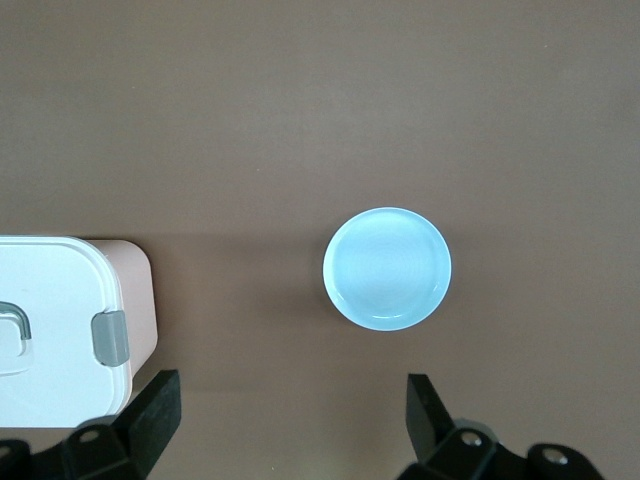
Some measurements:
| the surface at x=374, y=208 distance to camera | 56 centimetres |
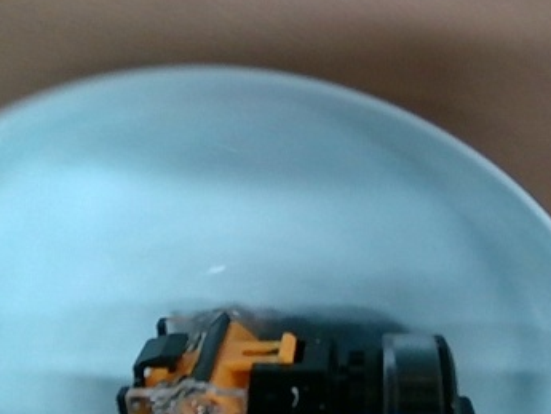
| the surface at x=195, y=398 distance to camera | 13 centimetres |
